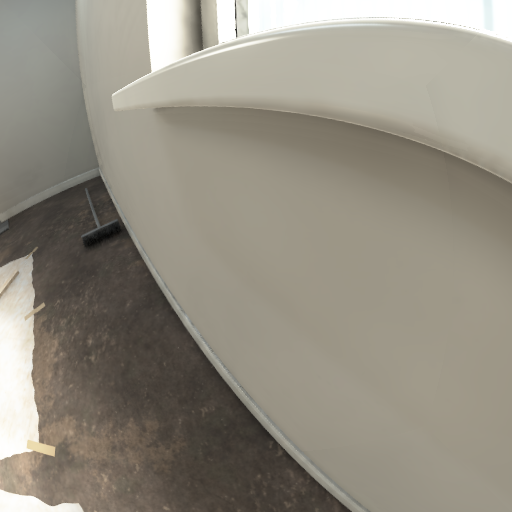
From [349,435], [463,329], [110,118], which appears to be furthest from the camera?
[110,118]

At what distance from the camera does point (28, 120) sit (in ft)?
5.234

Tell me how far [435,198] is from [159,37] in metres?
0.393

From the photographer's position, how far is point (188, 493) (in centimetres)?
43.7

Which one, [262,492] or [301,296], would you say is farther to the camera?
[262,492]

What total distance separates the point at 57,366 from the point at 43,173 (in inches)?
97.31

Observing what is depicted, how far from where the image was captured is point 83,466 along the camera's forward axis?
1.444ft

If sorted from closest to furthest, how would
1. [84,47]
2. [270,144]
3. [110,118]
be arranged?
[270,144], [110,118], [84,47]

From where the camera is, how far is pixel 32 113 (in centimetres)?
158.9

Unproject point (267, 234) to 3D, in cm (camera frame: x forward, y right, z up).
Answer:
(21.6, 1.0, 1.9)

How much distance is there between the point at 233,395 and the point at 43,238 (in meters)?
1.840

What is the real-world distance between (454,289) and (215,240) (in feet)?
0.886

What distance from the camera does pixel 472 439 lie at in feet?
0.323

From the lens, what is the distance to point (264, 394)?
46.8 cm

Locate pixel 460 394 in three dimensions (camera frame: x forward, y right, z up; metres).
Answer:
(0.105, 0.131, -0.089)

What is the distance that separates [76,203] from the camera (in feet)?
6.221

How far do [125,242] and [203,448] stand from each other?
46.63 inches

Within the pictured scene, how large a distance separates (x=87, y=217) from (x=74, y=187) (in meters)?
1.097

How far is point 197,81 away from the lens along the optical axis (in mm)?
95

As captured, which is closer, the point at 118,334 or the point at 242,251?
the point at 242,251

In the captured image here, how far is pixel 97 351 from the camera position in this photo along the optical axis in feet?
2.572

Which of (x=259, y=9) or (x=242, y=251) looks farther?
(x=259, y=9)

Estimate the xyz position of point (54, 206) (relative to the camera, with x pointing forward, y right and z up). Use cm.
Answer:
(192.0, -201.8, 49.6)
